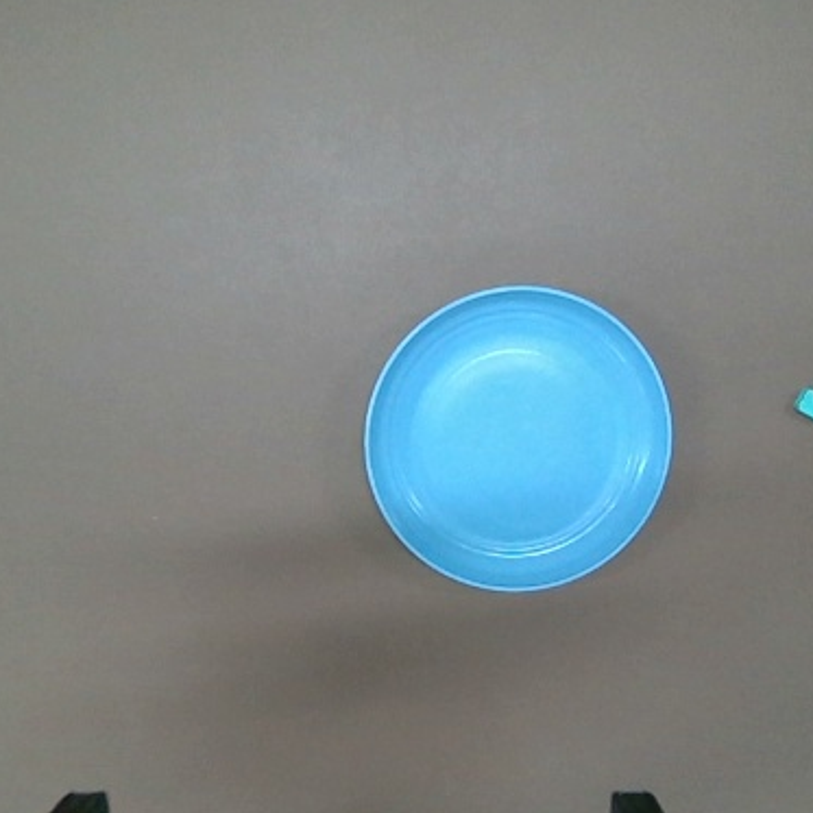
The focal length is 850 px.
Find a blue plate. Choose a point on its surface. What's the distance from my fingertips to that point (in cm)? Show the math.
Where the fingertips would meet: at (363, 810), depth ≈ 16.4 cm
Blue plate: at (519, 439), depth ≈ 55.9 cm
Forward = object depth - fingertip depth = 55.9 - 16.4 = 39.5 cm
Right of the fingertips ≈ 7.8 cm
Down from the fingertips ≈ -9.7 cm
Total distance = sqrt(forward^2 + right^2 + down^2) = sqrt(39.5^2 + 7.8^2 + (-9.7)^2) = 41.4 cm
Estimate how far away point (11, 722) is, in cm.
59.6
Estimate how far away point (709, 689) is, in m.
0.600
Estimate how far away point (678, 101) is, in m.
0.528
